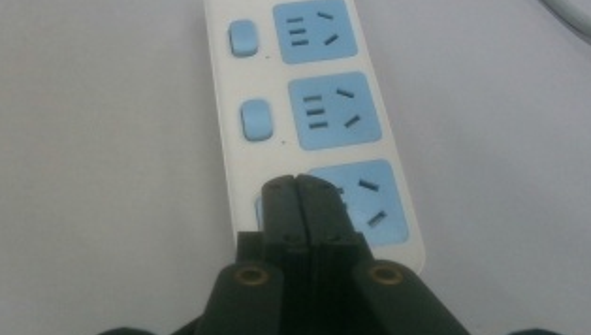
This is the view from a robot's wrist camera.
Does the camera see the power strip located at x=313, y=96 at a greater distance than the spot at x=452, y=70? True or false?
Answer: false
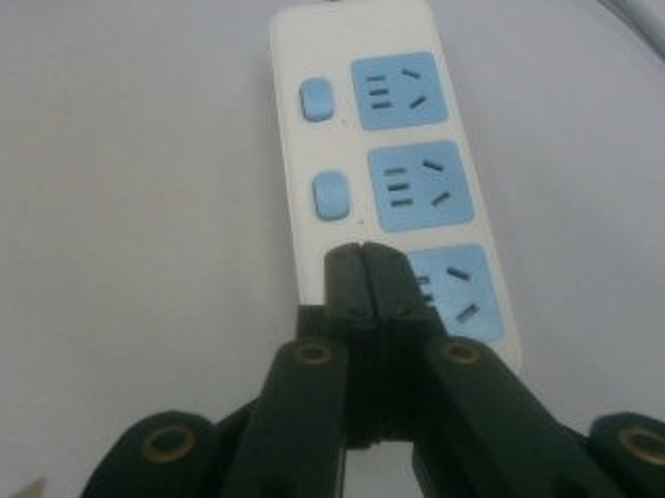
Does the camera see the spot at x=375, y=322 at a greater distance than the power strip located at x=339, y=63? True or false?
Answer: false
